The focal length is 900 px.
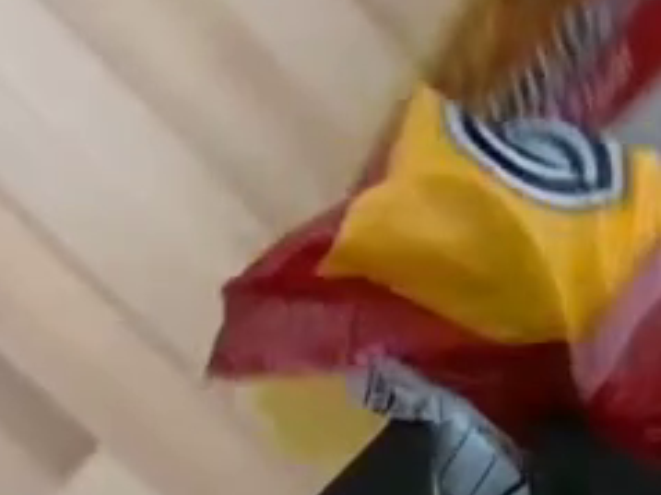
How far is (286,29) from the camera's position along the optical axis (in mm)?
216

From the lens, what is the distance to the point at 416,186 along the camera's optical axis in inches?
4.13

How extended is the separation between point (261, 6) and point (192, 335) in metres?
0.079

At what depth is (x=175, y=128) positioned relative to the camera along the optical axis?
0.215 meters

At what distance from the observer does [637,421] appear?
0.327 feet

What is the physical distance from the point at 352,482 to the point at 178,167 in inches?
5.59

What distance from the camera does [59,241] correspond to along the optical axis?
0.701ft

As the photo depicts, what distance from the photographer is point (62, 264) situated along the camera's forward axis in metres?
0.214

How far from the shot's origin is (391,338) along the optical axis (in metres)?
0.108

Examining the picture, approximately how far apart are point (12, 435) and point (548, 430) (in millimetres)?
153

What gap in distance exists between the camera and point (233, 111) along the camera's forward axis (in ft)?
0.706

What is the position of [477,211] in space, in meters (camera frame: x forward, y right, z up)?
(0.102, 0.017, 0.004)

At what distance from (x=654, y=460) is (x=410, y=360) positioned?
1.22 inches

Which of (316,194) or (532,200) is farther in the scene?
(316,194)

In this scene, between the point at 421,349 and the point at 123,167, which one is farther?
the point at 123,167

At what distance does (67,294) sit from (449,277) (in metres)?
0.131

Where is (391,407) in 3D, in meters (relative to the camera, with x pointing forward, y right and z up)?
(0.105, 0.007, -0.019)

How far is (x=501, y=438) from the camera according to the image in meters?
0.104

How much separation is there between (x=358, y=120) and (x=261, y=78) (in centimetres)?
2.5

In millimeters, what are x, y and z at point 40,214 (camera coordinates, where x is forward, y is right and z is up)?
(213, -66, 7)

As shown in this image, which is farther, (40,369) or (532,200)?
(40,369)
